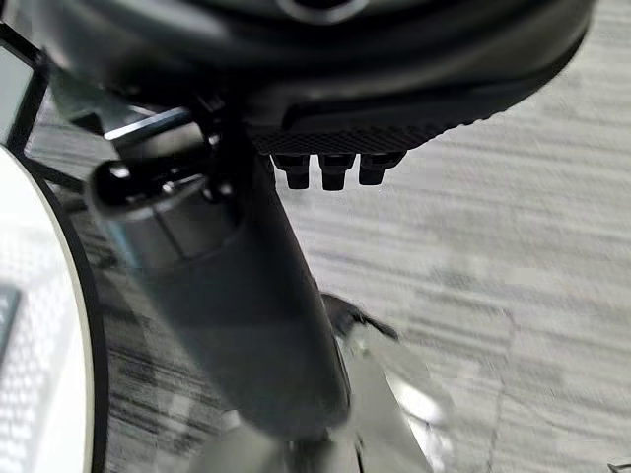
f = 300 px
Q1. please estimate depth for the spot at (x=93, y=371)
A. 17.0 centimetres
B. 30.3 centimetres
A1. B.

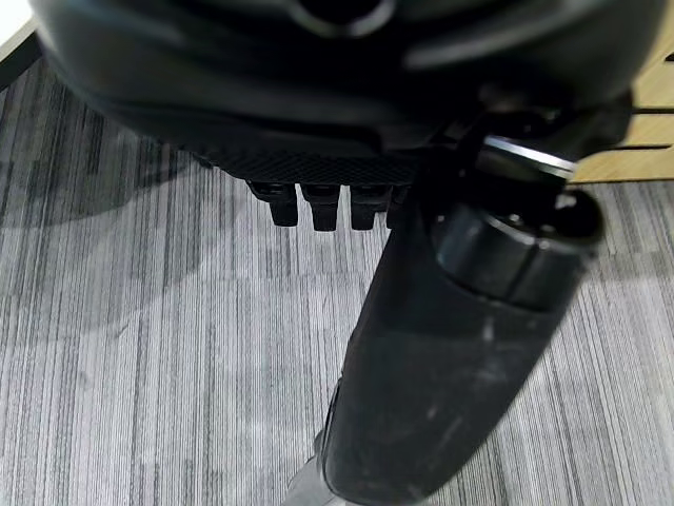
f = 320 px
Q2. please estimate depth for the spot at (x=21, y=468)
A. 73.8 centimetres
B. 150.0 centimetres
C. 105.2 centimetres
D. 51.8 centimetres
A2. D.

